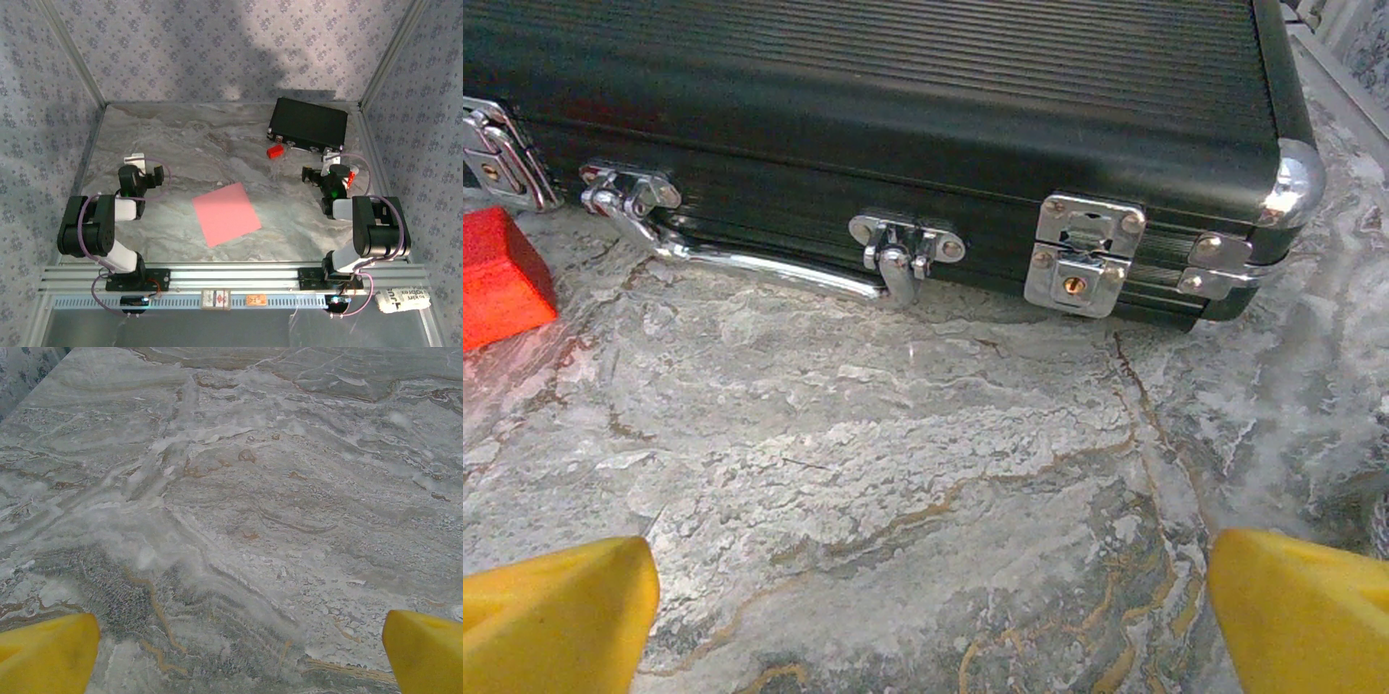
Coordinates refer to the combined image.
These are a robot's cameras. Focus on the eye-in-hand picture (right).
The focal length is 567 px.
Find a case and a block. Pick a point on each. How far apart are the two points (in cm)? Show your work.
Case: pixel (897, 101), depth ~ 14.6 cm
Block: pixel (499, 275), depth ~ 17.1 cm
Gap across the image ~ 13.0 cm
Depth gap = 17.1 - 14.6 = 2.5 cm
Distance = sqrt(gap across the image**2 + depth gap**2) = sqrt(13.0**2 + 2.5**2) = 13.2 cm
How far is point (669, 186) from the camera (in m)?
0.177
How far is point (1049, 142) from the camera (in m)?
0.140
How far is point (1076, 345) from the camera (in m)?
0.188
